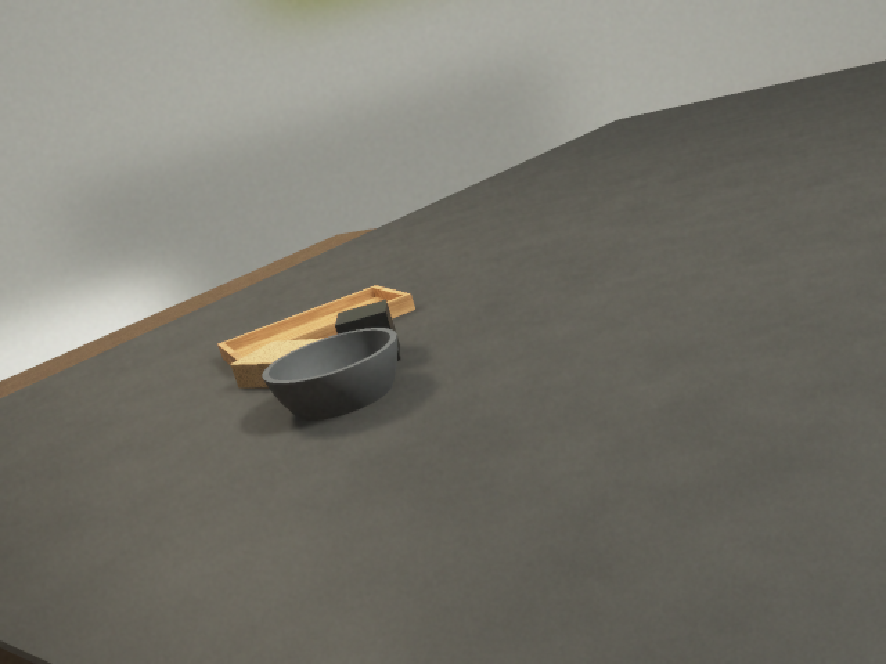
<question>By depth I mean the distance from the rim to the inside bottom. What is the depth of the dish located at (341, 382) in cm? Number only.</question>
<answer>3.0</answer>
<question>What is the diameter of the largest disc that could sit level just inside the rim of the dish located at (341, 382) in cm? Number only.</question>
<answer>9.2</answer>
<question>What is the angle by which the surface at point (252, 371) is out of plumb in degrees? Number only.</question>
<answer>1</answer>
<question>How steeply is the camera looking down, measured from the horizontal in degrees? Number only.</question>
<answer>16</answer>
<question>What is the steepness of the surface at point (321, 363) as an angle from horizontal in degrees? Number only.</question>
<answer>69</answer>
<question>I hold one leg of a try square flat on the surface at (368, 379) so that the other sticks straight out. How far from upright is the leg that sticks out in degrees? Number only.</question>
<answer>70</answer>
